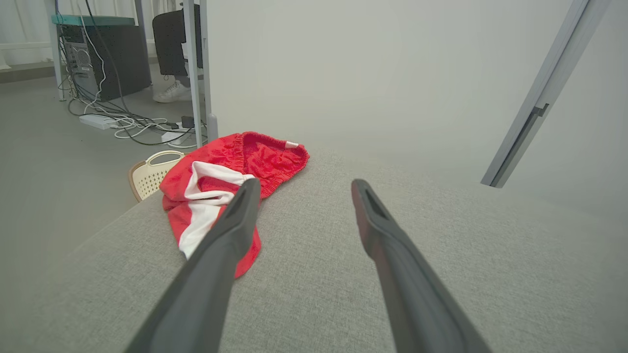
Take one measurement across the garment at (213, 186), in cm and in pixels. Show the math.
Actual span: about 19.5 cm
Endpoints: (169, 221), (275, 138)
Apparent span = sqrt((275 - 169)^2 + (221 - 138)^2) = 135 px
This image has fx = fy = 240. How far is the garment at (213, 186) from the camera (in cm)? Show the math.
Distance = focal length * actual span / apparent span = 240 * 19.5 / 135 = 34.7 cm
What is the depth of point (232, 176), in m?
0.273
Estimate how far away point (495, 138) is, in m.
0.669
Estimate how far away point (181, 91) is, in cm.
201.5
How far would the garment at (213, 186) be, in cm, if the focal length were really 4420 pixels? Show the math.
Distance = focal length * actual span / apparent span = 4420 * 19.5 / 135 = 638.4 cm
